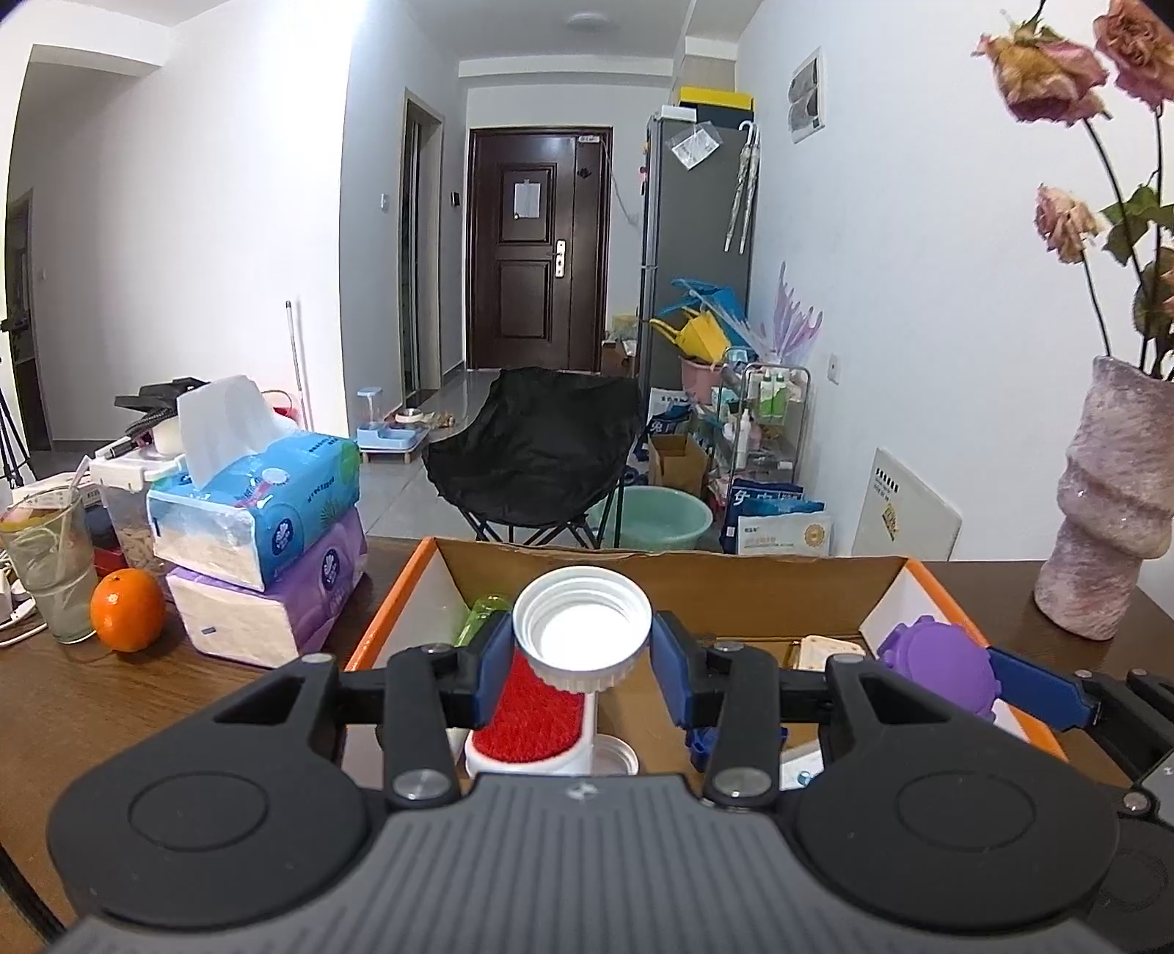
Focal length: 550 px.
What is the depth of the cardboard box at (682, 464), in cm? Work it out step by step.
Physical size ≈ 23.0 cm
Opposite edges: (650, 456), (706, 470)
Size in pixels = sqrt((706 - 650)^2 + (470 - 456)^2) = 58 px
Distance from the camera = focal length * physical size / size in pixels = 550 * 23.0 / 58 = 218.1 cm
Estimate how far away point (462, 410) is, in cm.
337.0
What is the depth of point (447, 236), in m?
3.795
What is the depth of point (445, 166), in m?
3.502
